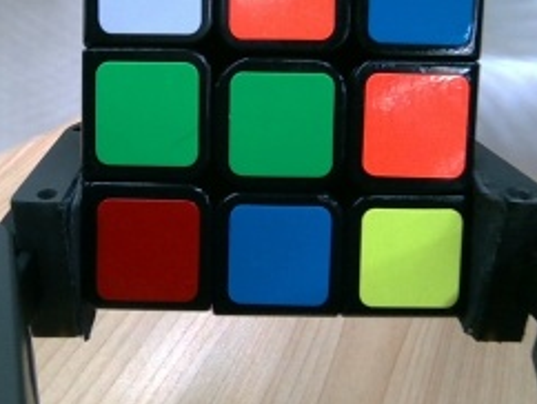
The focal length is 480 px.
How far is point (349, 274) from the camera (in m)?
0.080
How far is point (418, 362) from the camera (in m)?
0.177
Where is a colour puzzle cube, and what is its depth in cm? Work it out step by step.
Pixel: (282, 36)
Edge pixels: (85, 111), (473, 124)
Apparent size = sqrt((473 - 85)^2 + (124 - 111)^2) = 388 px
Physical size ≈ 6.3 cm
Distance = focal length * physical size / apparent size = 480 * 6.3 / 388 = 7.8 cm
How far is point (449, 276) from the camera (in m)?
0.080
